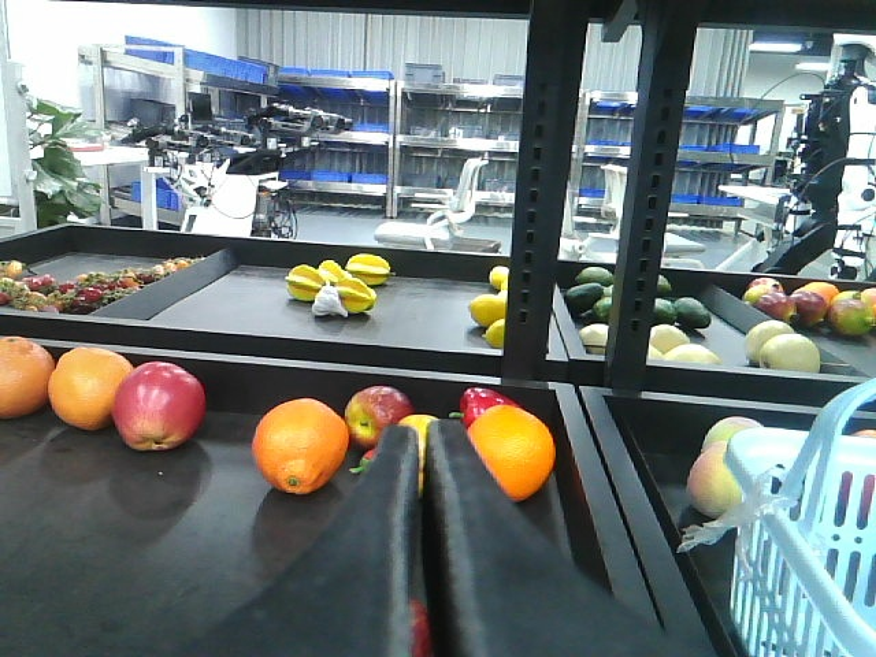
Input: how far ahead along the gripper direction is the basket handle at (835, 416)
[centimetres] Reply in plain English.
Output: The along-axis distance from the fingertips to the basket handle at (835, 416) works out to 22.7 cm.
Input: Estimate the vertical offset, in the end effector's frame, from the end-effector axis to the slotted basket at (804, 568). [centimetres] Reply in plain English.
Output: For the arm to point straight at the slotted basket at (804, 568), its up/down shift in the gripper's frame is 19.8 cm down.
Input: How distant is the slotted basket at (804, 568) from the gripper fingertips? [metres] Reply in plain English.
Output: From the fingertips, the distance to the slotted basket at (804, 568) comes to 0.343 m.
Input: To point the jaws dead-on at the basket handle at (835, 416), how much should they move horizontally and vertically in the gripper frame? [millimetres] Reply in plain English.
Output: In the gripper frame, pointing the fingers straight at the basket handle at (835, 416) calls for a shift of 234 mm to the right and 129 mm down.
